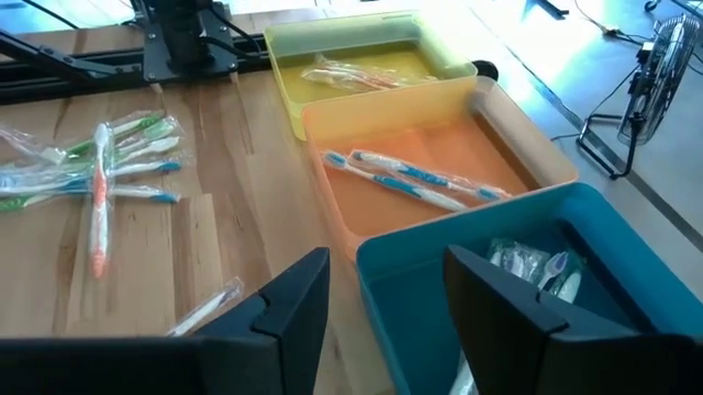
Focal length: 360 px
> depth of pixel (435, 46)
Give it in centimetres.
roughly 54.6 cm
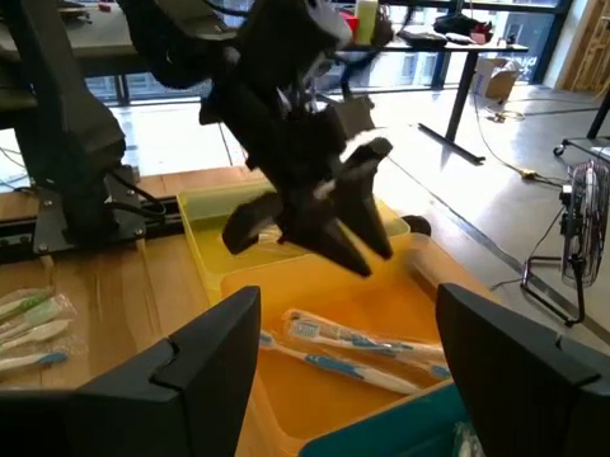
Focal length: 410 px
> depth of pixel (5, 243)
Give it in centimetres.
roughly 49.2 cm
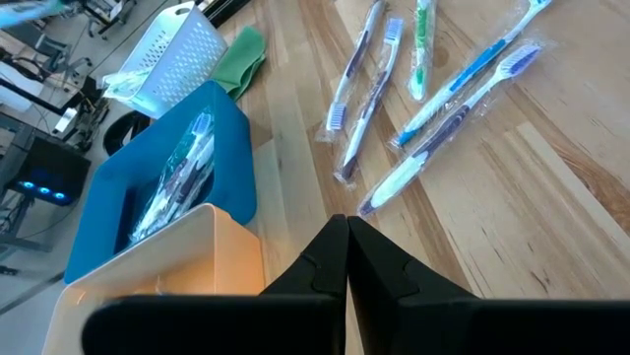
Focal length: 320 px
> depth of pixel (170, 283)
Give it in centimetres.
roughly 35.8 cm
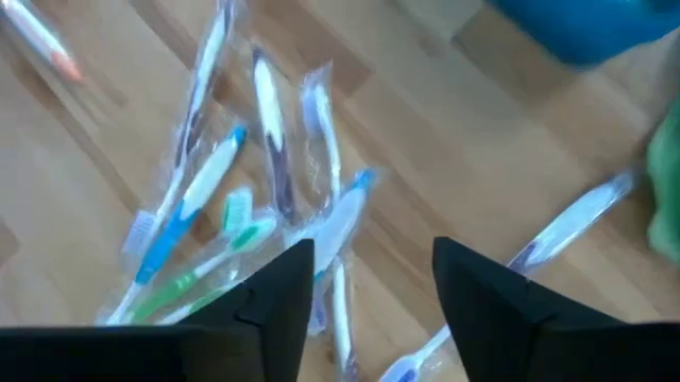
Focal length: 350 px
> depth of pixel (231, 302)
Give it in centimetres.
roughly 6.4 cm
